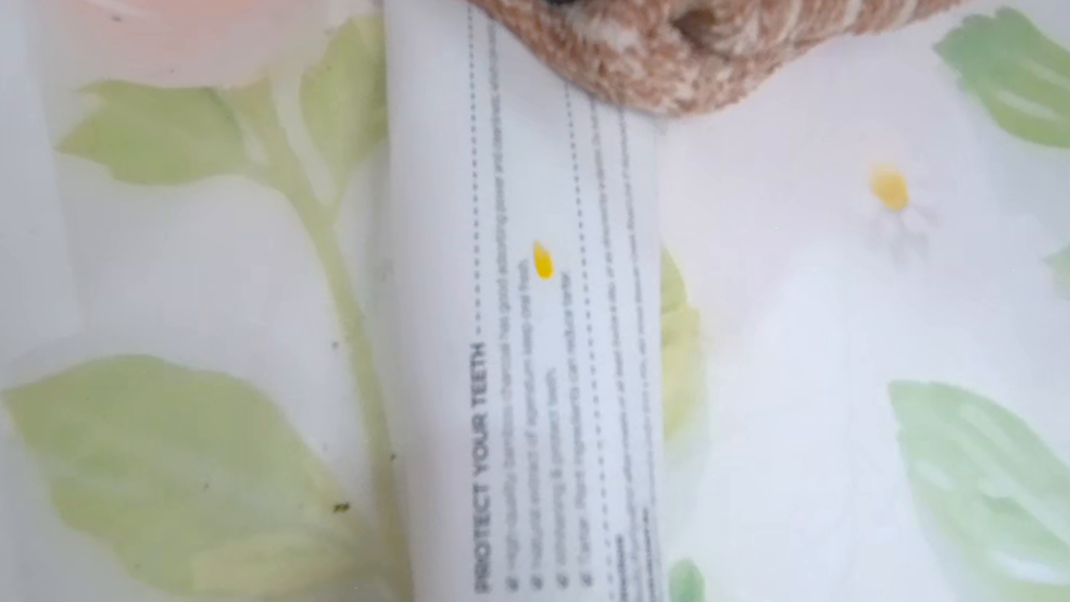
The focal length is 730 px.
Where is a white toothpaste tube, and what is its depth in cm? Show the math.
Pixel: (527, 230)
Edges: (399, 416), (660, 407)
Size in pixels = √((660 − 399)² + (416 − 407)²) = 261 px
True size ≈ 3.5 cm
Distance = focal length × true size / size in pixels = 730 × 3.5 / 261 = 9.8 cm
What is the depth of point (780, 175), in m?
0.127
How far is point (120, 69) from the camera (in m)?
0.105
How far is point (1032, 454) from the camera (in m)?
0.126
